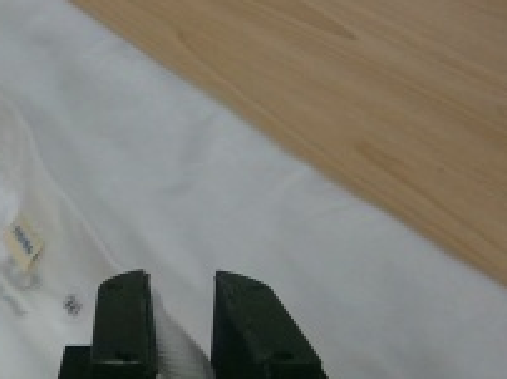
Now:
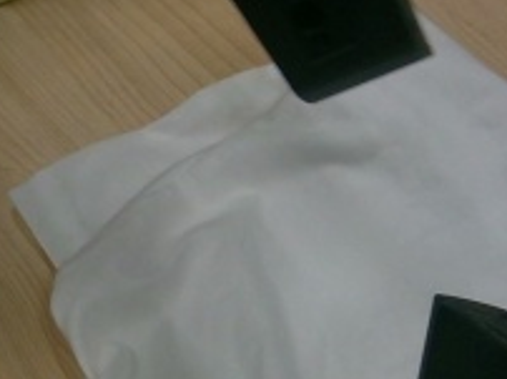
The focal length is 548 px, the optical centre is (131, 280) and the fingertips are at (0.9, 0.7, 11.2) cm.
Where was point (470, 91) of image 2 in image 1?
[21, 9]
